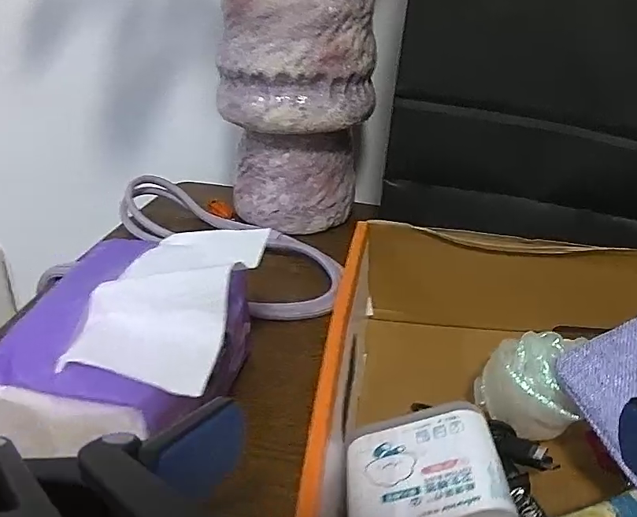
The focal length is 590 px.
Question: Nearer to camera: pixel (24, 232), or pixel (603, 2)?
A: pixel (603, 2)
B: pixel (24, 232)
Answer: A

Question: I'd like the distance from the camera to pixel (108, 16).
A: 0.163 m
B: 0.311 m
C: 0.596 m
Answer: C

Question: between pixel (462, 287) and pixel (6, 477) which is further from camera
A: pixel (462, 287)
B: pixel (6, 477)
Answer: A

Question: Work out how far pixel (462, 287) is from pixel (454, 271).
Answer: 0.013 m.

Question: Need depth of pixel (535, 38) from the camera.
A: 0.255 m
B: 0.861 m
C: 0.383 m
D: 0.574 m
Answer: C

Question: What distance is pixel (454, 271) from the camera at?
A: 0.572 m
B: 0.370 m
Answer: B

